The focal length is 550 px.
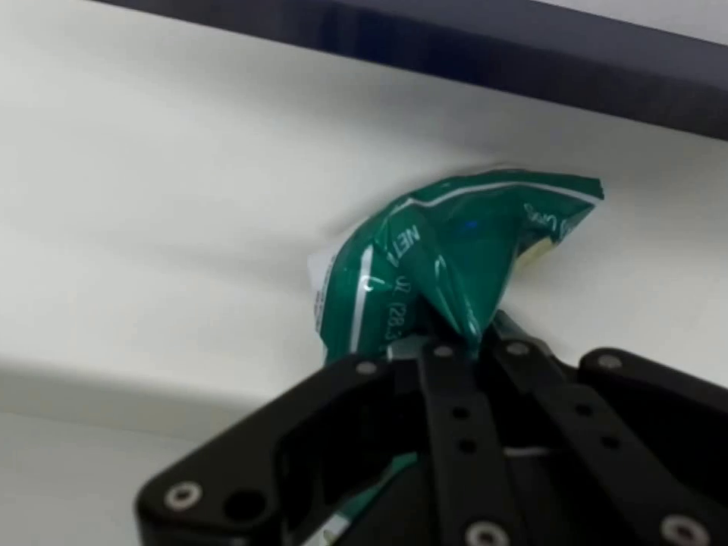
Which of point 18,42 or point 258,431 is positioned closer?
point 258,431

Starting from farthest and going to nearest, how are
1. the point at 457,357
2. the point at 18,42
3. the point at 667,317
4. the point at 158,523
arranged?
the point at 667,317
the point at 18,42
the point at 457,357
the point at 158,523

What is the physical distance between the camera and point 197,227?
0.731 ft

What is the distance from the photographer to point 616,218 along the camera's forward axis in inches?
8.10

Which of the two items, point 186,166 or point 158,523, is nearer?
point 158,523

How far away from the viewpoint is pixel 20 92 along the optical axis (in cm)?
18.0

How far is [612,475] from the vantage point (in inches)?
3.20

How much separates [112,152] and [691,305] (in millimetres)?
240

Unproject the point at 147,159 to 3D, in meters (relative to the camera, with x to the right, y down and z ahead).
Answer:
(-0.078, -0.041, 0.198)

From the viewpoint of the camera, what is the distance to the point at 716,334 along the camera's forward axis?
0.25 metres

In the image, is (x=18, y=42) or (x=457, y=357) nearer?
(x=457, y=357)

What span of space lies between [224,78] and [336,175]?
0.05 metres

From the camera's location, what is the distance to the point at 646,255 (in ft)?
0.72

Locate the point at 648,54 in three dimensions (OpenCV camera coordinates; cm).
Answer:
(8.6, -6.6, 16.9)

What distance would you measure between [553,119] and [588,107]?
0.01 metres

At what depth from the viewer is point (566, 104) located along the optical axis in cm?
17.4

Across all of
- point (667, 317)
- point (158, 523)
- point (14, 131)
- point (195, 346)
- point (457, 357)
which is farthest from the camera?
point (195, 346)

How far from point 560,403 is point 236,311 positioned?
0.626ft

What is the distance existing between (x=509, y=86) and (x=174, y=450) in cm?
31.9

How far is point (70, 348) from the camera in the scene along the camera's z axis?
0.30 m

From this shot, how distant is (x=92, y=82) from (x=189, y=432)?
10.19 inches

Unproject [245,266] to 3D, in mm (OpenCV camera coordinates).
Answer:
(-52, -3, 239)

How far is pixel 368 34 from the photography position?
163 millimetres
